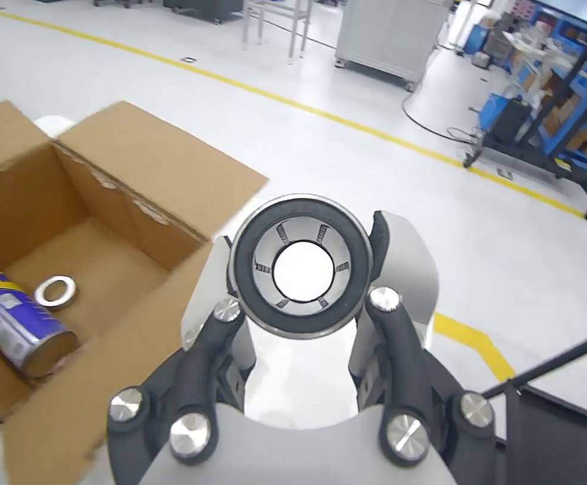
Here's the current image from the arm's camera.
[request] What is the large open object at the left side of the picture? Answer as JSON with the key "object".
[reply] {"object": "cardboard box"}
[request] Which of these two is further from the camera: point (284, 70), the box at pixel (116, 143)?
[reply] point (284, 70)
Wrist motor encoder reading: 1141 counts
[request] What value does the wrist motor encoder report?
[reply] 1141 counts
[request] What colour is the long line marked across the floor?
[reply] Yellow
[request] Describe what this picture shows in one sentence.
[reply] A robot gripper holds a round, hollow object above the floor of a workshop, with an open container on the left and equipment in the background.
